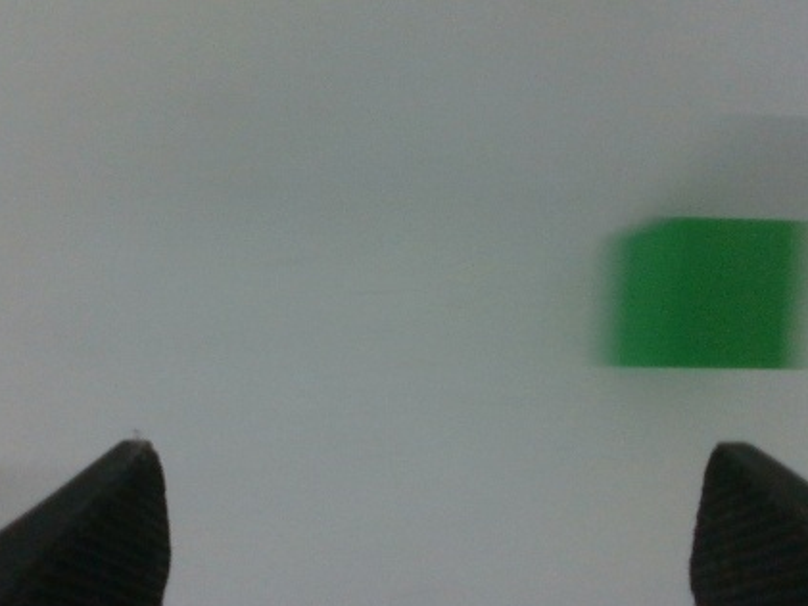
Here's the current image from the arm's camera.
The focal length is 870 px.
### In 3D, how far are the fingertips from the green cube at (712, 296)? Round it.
20 centimeters

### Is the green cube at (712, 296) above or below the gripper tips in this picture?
above

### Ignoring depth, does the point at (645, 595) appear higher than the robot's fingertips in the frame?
no

